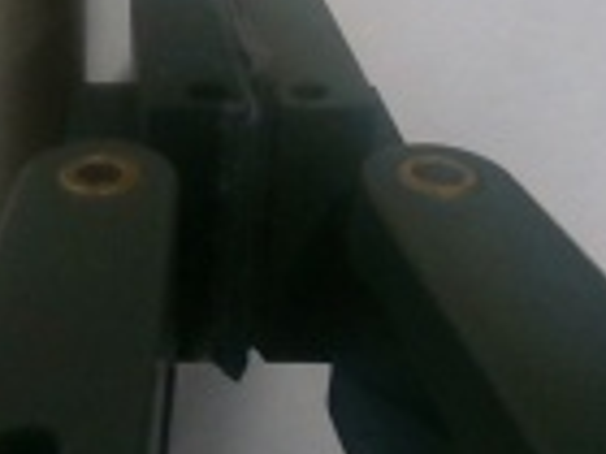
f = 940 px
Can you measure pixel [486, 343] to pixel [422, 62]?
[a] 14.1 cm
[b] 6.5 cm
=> b
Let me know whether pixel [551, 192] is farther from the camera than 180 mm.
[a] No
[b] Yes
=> a
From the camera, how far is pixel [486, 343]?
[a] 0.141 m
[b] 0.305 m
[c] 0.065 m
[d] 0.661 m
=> c
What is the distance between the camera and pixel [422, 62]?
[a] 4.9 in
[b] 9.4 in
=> a
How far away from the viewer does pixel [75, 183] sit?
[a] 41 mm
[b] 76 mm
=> b
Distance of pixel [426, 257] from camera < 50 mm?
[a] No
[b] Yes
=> a
